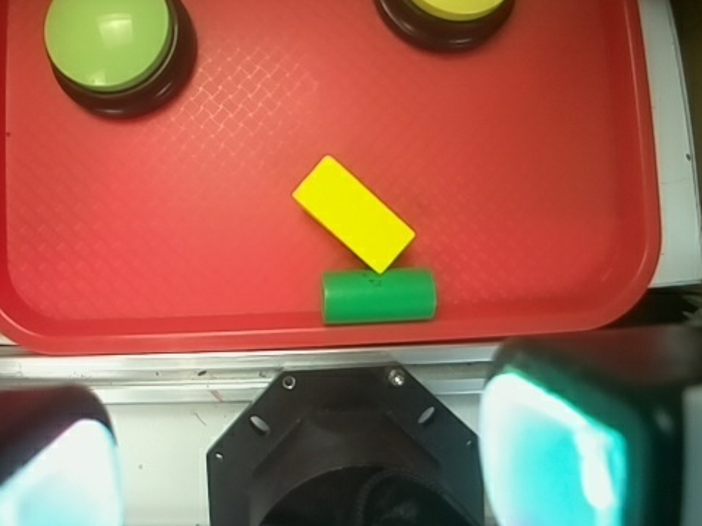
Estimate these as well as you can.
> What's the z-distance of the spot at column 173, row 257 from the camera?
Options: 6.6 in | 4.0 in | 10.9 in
10.9 in
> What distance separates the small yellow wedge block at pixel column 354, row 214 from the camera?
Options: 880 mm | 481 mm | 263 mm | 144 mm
263 mm
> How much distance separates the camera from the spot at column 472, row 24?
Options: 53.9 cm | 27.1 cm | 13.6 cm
27.1 cm
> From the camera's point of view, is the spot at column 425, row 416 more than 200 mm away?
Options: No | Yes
Yes
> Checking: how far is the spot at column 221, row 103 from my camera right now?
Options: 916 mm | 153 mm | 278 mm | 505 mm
278 mm
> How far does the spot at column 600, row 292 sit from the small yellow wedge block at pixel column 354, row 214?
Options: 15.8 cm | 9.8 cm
15.8 cm
